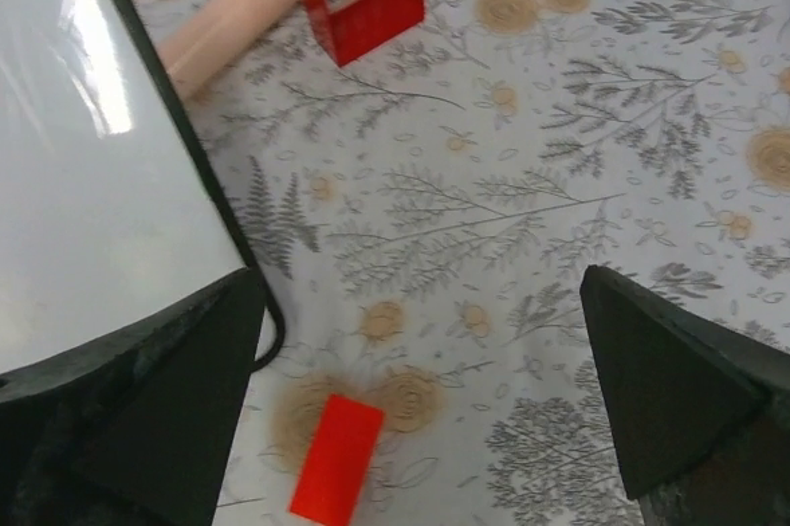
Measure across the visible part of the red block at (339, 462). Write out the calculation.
Real size ≈ 2.6 cm
Edges: (309, 452), (366, 472)
Apparent size = √((366 − 309)² + (472 − 452)²) = 60 px
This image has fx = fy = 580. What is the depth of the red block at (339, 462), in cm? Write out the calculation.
Depth = focal length × real size ÷ apparent size = 580 × 2.6 ÷ 60 = 25.1 cm
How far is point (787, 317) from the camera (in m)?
0.28
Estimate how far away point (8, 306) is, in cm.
21.3
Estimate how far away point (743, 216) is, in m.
0.30
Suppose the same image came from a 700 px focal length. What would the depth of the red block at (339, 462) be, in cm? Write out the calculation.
Depth = focal length × real size ÷ apparent size = 700 × 2.6 ÷ 60 = 30.3 cm
